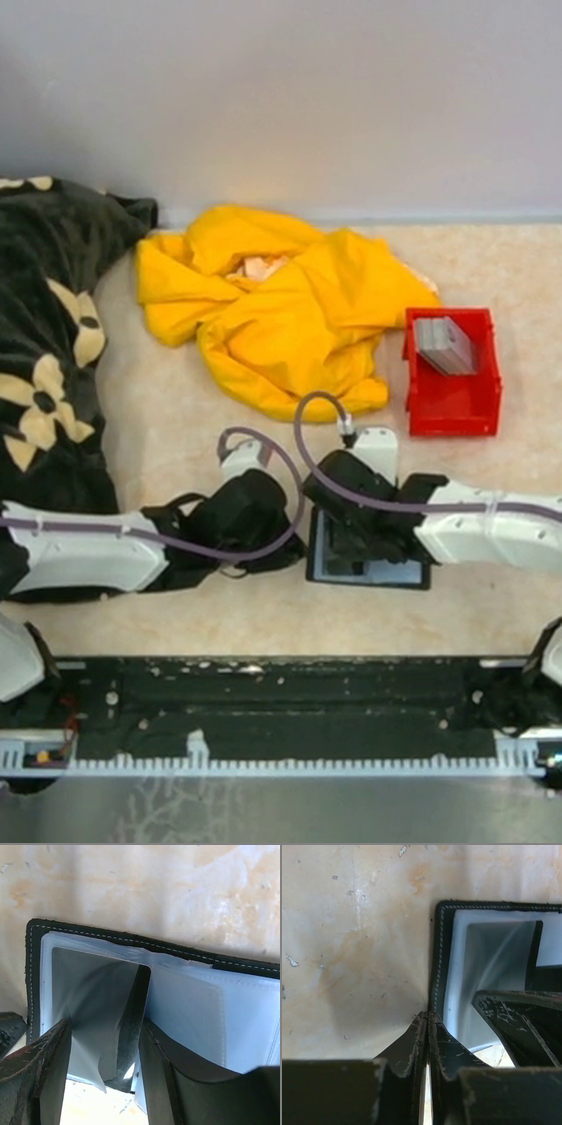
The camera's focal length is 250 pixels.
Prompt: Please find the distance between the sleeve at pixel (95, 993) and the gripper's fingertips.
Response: 1.9 centimeters

